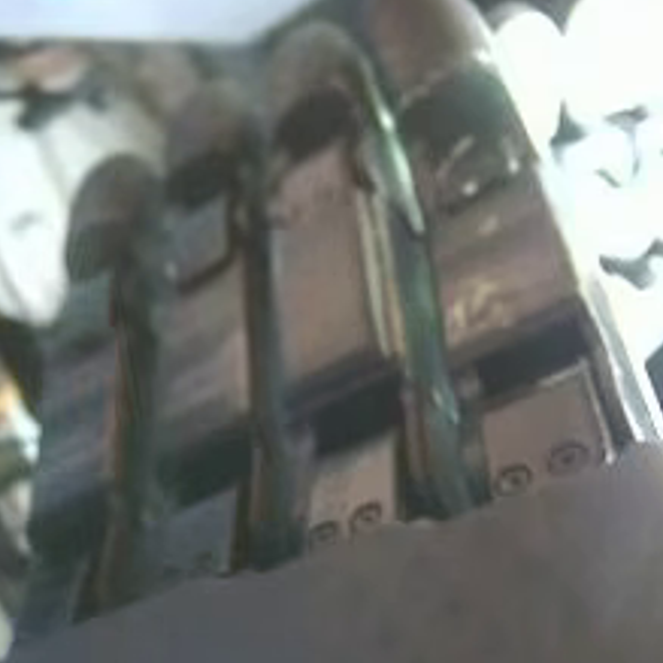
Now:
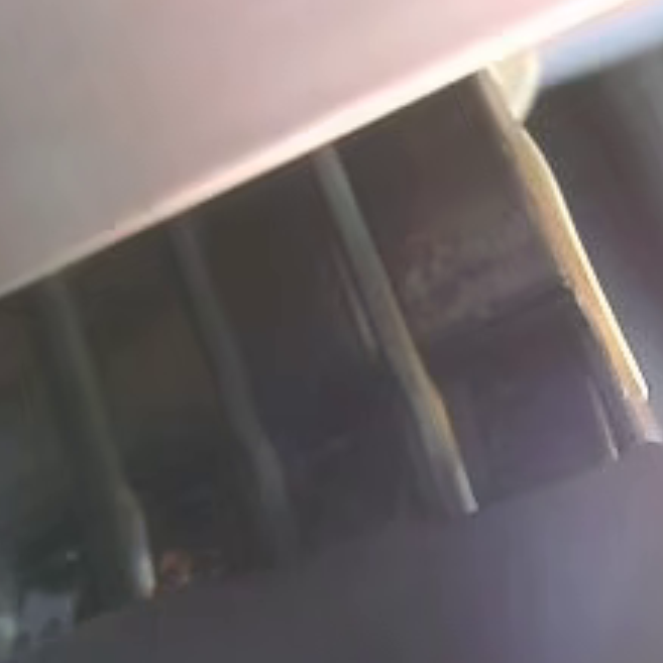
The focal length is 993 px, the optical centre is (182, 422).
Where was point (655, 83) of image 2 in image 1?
out of view
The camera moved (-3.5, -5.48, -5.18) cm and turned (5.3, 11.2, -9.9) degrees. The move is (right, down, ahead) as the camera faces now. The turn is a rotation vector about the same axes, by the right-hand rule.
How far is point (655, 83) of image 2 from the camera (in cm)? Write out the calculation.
In image 1: out of view, so can't triangulate
Depth by eye: about 83.3 cm
